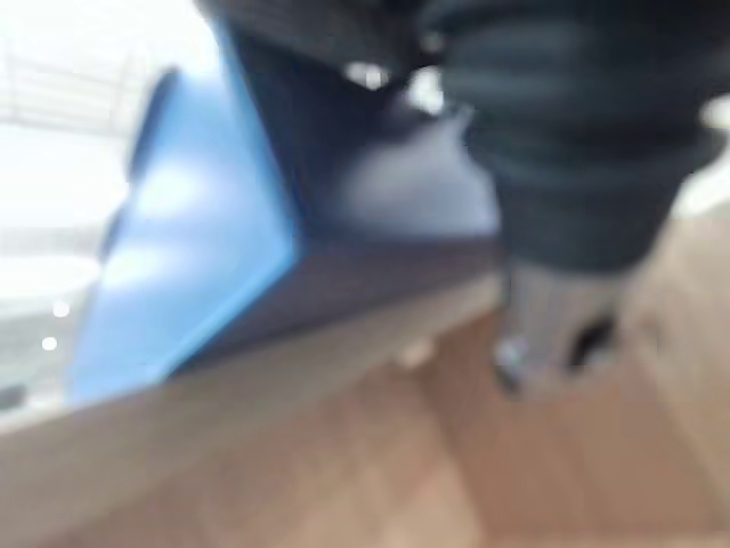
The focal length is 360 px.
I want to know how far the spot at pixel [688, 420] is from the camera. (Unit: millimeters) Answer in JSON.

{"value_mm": 157}

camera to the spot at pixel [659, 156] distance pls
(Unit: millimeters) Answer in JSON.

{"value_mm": 56}

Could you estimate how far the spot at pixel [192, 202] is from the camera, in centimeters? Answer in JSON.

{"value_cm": 10.1}

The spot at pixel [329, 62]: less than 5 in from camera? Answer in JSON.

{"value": true}

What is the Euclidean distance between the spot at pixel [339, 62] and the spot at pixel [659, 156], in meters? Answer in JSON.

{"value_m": 0.063}

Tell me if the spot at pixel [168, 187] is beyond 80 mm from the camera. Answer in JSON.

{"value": true}

